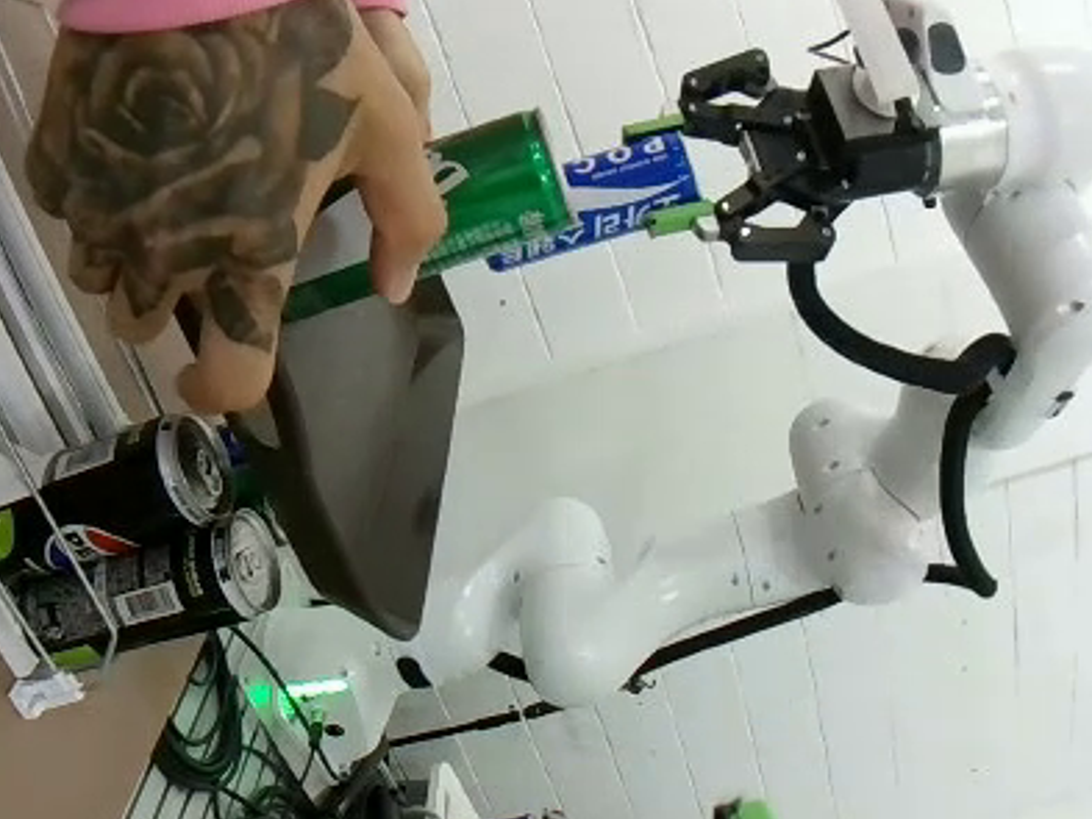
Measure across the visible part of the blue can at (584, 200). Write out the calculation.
Actual size: about 4.9 cm
Edge pixels: (571, 162), (598, 241)
Size in the image = sqrt((598 - 571)^2 + (241 - 162)^2) = 83 px
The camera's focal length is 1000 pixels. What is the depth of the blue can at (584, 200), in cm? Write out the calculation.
Distance = focal length * actual size / size in the image = 1000 * 4.9 / 83 = 59.0 cm
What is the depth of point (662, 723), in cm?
246.6
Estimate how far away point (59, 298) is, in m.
0.609
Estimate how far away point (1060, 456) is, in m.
1.983
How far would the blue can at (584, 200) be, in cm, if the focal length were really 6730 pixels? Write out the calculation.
Distance = focal length * actual size / size in the image = 6730 * 4.9 / 83 = 397.3 cm
